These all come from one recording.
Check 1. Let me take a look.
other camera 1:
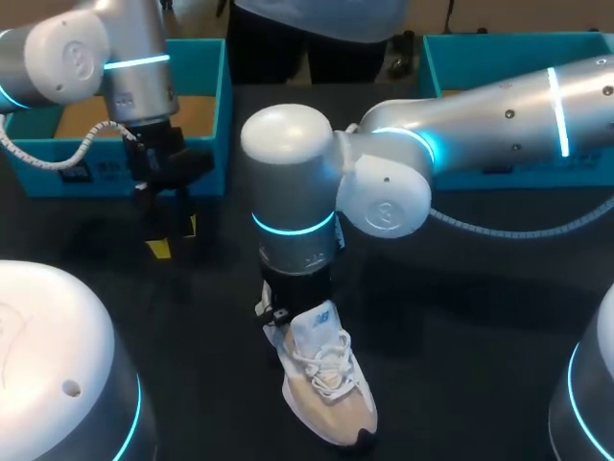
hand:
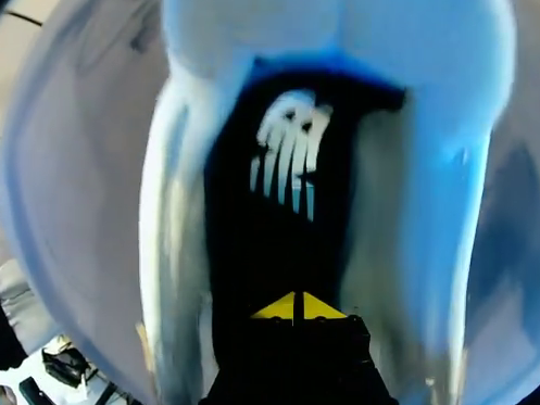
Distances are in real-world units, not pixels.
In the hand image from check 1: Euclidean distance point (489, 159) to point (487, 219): 0.04 meters.
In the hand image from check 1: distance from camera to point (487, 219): 0.11 meters.
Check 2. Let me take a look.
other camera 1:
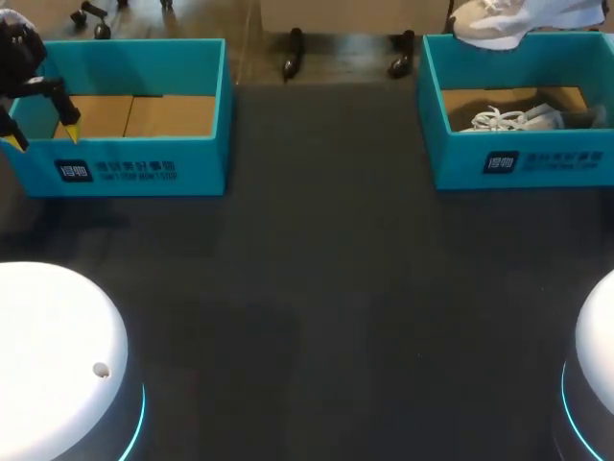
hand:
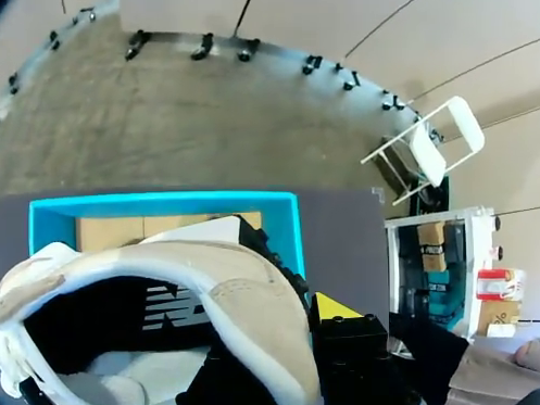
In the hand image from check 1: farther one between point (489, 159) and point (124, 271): Point (124, 271).
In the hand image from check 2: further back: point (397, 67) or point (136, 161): Point (397, 67).
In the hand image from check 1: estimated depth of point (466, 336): 0.12 meters.
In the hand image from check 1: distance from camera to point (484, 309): 0.11 meters.
